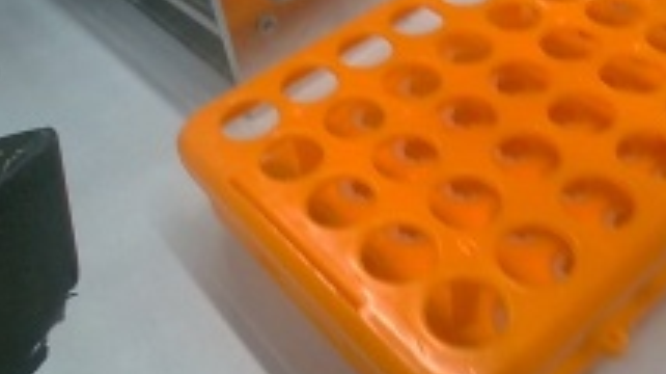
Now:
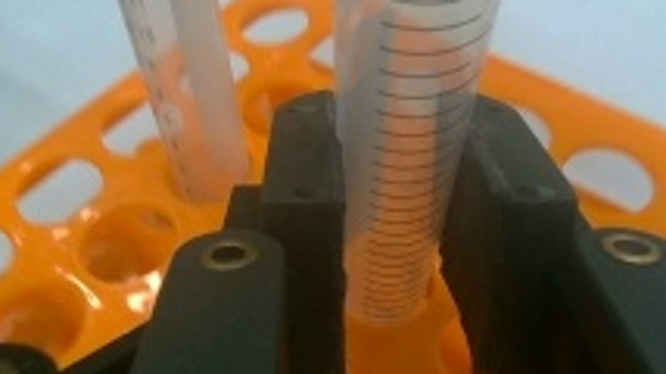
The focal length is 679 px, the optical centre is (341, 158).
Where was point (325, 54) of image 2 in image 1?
out of view
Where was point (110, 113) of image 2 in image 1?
out of view
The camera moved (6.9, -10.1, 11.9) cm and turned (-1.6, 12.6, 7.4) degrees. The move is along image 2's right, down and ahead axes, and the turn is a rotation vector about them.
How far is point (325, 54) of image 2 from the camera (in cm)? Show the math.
In image 1: out of view, so can't triangulate
Depth by eye ≈ 16.7 cm
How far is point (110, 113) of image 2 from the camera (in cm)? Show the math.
In image 1: out of view, so can't triangulate
Depth by eye ≈ 15.5 cm
